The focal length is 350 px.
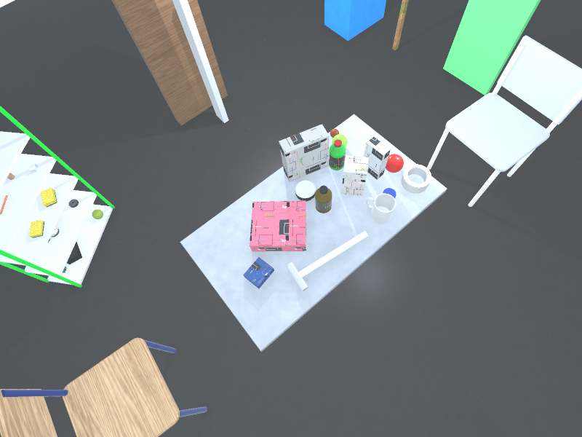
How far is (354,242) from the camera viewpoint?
4.365ft

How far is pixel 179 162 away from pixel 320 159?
1.62m

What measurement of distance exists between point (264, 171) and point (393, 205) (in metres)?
1.45

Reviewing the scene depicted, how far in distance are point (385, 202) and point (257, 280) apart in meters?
0.57

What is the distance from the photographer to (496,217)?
2328mm

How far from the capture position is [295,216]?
1353mm

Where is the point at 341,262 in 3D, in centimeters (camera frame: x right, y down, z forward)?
(18.9, 16.5, 132.4)

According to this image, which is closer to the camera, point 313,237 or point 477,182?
point 313,237

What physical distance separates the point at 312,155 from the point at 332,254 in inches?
15.62

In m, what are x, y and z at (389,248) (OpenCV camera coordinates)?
(0.639, 0.196, 2.292)

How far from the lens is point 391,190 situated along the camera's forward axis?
53.93 inches

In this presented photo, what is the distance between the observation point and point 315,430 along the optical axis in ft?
6.19

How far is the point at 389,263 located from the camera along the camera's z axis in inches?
88.59

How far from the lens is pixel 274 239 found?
1319 millimetres

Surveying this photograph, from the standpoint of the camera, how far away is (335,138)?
1498 millimetres

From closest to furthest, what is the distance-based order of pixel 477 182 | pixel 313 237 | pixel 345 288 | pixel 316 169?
pixel 313 237 → pixel 316 169 → pixel 345 288 → pixel 477 182

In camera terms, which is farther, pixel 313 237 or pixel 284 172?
pixel 284 172

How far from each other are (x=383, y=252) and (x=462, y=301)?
0.54 m

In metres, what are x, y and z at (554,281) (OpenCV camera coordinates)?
(1.584, 0.378, 2.123)

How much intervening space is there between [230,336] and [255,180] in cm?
110.3

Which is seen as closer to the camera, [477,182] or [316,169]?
[316,169]

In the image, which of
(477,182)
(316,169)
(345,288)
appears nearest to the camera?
(316,169)

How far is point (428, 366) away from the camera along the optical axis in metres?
1.98
